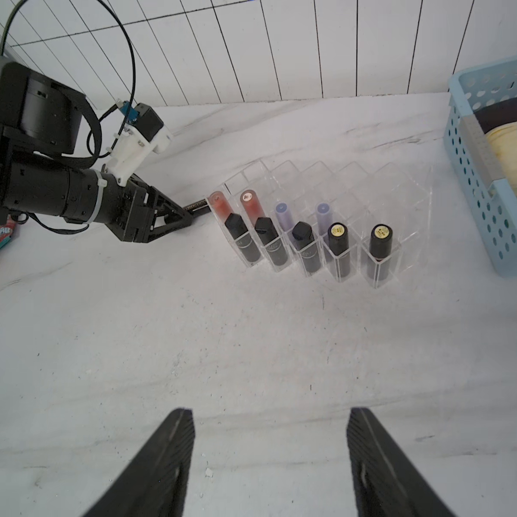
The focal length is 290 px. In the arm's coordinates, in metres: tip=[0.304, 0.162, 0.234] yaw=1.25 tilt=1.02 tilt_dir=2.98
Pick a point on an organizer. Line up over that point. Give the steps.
Organizer: at (354, 207)
Where the gripper would land: (326, 436)
Offset right in the image ≈ 0.060 m
Offset up in the image ≈ 0.243 m
Image right, in the arm's axes = (cos(yaw), sin(yaw)) = (cos(1.25), sin(1.25)) = (0.315, 0.949)
Image up, in the arm's axes = (-sin(yaw), cos(yaw)) = (-0.949, 0.315)
Move = offset right × image right + offset up × image up = 0.060 × (0.315, 0.949) + 0.243 × (-0.949, 0.315) = (-0.212, 0.133) m
New position = tip + move = (0.304, 0.162) + (-0.212, 0.133) = (0.092, 0.295) m
Distance to move = √((-0.212)² + 0.133²) = 0.250 m
Lined up before moving (within 0.02 m)? 0.250 ≥ 0.02, so no
